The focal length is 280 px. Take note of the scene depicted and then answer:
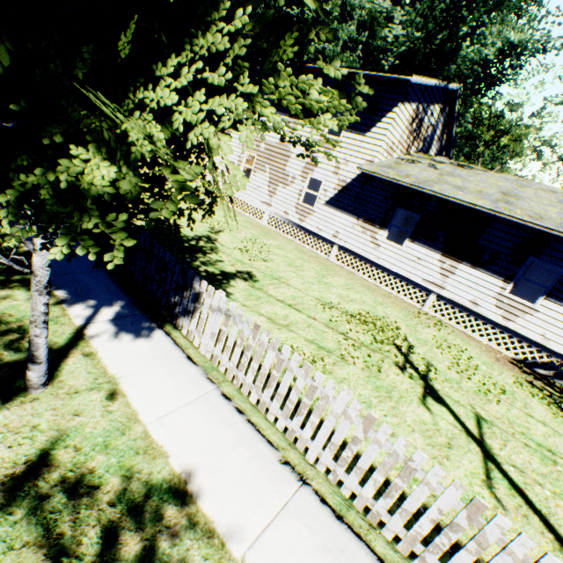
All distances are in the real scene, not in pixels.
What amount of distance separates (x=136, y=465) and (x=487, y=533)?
3.58 metres

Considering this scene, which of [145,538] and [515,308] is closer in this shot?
[145,538]

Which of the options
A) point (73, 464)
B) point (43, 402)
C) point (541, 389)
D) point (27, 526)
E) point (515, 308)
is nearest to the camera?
point (27, 526)

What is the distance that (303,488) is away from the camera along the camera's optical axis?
11.3ft

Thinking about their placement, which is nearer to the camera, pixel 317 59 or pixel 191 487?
pixel 191 487

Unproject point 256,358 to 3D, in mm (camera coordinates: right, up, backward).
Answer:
(-381, -1171, -4281)

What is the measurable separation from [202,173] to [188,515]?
3.36m

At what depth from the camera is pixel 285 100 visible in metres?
2.04

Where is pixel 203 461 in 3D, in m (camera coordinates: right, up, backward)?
(-0.92, -2.14, -3.34)

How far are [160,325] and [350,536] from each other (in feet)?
13.9

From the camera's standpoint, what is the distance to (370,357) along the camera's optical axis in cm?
703

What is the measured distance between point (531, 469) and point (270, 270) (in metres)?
8.21

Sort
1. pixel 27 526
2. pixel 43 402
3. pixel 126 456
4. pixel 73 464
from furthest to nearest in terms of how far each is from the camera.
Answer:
pixel 43 402
pixel 126 456
pixel 73 464
pixel 27 526

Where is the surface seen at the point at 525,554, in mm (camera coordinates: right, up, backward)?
(2185, -2445, -2520)

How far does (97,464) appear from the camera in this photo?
9.64ft

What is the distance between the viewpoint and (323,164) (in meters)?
14.3

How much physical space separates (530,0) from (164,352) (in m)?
40.0

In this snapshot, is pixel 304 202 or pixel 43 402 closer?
pixel 43 402

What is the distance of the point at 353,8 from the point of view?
6.71 feet

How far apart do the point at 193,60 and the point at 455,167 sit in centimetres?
1591

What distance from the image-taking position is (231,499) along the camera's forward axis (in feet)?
10.1

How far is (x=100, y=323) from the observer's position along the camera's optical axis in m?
4.82

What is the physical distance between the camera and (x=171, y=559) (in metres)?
2.49
